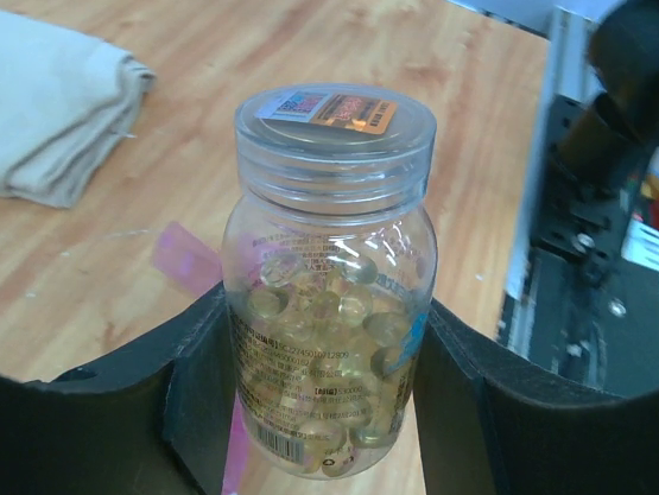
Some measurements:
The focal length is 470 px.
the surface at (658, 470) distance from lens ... 4.1cm
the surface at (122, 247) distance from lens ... 27.9cm
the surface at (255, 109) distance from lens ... 8.6cm
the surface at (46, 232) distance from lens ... 27.5cm
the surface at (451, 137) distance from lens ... 39.5cm
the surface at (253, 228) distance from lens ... 9.3cm
